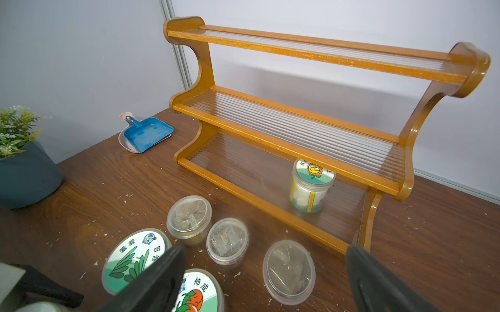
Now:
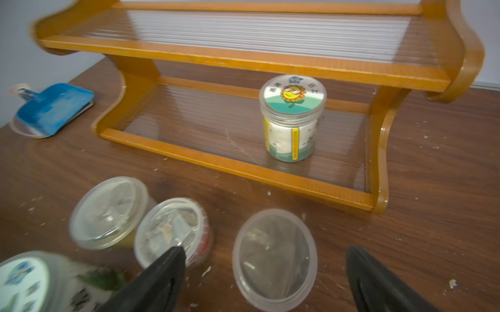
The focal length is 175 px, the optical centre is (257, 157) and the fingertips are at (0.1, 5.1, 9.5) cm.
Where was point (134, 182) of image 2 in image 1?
[205, 201]
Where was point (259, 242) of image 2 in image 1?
[280, 259]
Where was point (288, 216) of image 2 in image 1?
[300, 247]
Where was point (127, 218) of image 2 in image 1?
[199, 223]
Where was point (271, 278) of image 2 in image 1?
[285, 282]
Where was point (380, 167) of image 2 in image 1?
[367, 231]
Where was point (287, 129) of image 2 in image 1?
[307, 191]
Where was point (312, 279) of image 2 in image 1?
[310, 290]
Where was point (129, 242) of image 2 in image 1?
[194, 240]
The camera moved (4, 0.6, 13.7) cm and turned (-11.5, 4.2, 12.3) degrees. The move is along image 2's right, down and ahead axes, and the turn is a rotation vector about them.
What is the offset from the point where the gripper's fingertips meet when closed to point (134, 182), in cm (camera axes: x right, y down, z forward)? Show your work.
Same point in image 1: (205, 201)
Lens distortion: small
With the camera's turn undone = (205, 201) rotated by (11.5, -4.2, -12.3) degrees = (200, 177)
Disparity in x = 200 - 134 = 66 px
Pixels from centre = 200 - 257 = -57 px
Depth = (focal length × move right - pixels from centre × move ahead) / disparity = (175 × 4 - (-57) × 13.7) / 66 = (700 - (-780.9)) / 66 = 1480.9 / 66 = 22.4 cm
Right of the camera ≈ -15.8 cm
Down from the camera ≈ 3.0 cm
Offset = (right, down, depth) - fingertips = (-15.8, 3.0, 22.4) - (0.1, 5.1, 9.5) = (-15.9, -2.1, 12.9) cm
Would closing now pinch that exact spot? no
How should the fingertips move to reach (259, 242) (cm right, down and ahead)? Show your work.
Same point in image 1: (280, 259)
Lens distortion: small, but non-square pixels can throw off triangulation
Depth ≈ 17.3 cm
Right of the camera ≈ 0.2 cm
Down from the camera ≈ 7.9 cm
Offset = (right, down, depth) - fingertips = (0.2, 7.9, 17.3) - (0.1, 5.1, 9.5) = (0.1, 2.8, 7.8) cm
Would closing now pinch that exact spot? no
